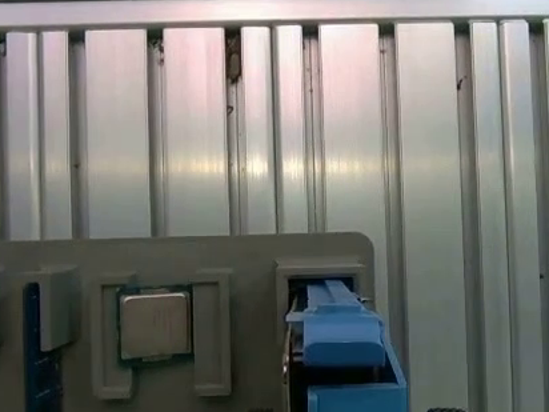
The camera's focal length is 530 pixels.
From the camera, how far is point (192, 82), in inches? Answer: Approximately 11 inches.
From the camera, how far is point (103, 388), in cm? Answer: Around 25 centimetres.
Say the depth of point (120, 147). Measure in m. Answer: Somewhere near 0.28 metres.
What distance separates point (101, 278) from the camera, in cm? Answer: Point (101, 278) sits about 26 centimetres away.
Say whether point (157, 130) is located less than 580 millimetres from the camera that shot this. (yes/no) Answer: yes
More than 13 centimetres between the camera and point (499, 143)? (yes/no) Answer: yes
